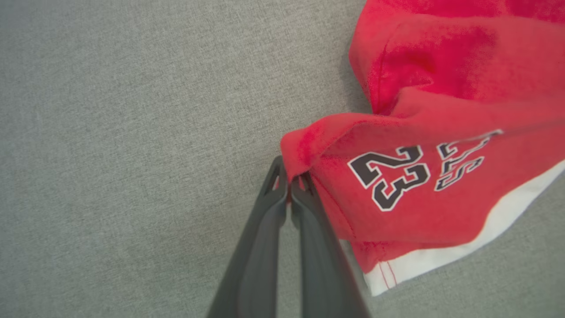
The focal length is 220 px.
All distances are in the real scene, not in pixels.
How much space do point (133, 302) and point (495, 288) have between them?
25.7 centimetres

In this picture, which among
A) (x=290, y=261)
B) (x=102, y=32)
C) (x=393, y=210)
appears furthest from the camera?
(x=102, y=32)

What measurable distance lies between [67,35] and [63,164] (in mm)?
108

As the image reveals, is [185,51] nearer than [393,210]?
No

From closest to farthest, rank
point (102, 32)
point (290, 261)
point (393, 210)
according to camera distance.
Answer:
1. point (393, 210)
2. point (290, 261)
3. point (102, 32)

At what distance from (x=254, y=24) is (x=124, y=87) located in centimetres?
10.8

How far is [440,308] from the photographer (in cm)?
14.2

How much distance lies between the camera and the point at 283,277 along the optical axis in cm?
14.2

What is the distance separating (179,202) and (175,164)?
27mm

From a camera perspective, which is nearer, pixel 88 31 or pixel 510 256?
pixel 510 256

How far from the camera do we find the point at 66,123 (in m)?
0.16

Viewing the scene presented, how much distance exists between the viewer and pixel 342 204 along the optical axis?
11.1 cm

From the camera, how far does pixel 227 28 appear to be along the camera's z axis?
15.8 cm

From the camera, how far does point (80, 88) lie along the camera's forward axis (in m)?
0.16

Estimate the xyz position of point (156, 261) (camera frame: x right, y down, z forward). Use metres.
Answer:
(-0.087, 0.077, 0.146)

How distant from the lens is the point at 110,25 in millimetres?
165

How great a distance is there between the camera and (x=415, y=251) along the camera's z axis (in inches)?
5.23

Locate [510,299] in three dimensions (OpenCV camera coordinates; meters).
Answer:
(0.168, 0.109, 0.143)

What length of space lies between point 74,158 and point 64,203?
0.114 feet

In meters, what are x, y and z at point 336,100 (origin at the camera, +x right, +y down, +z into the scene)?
(0.038, -0.036, 0.149)

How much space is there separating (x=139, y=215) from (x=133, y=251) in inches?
1.02

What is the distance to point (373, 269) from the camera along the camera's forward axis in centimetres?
13.2
